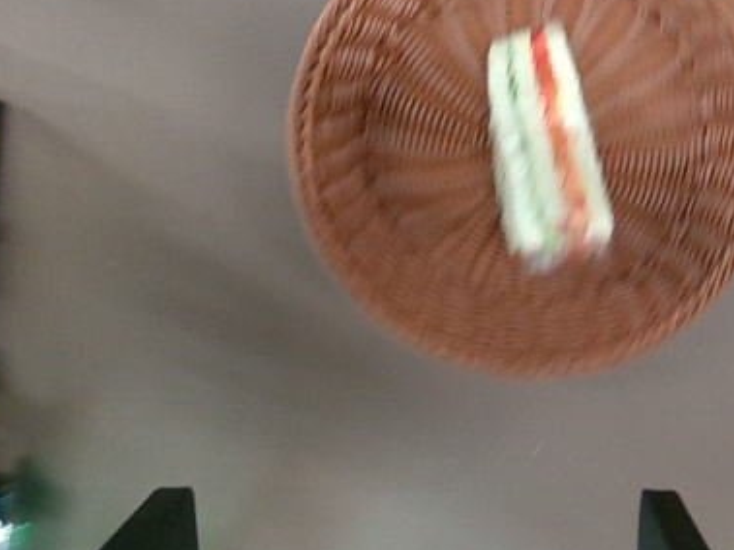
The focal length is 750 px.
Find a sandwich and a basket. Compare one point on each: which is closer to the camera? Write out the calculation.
Sandwich: pixel (547, 152), depth ≈ 40.7 cm
Basket: pixel (378, 229), depth ≈ 50.7 cm
Compare the depths: 40.7 < 50.7
Answer: sandwich
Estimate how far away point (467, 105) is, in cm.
48.4
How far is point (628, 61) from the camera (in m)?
0.464
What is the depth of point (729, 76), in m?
0.438
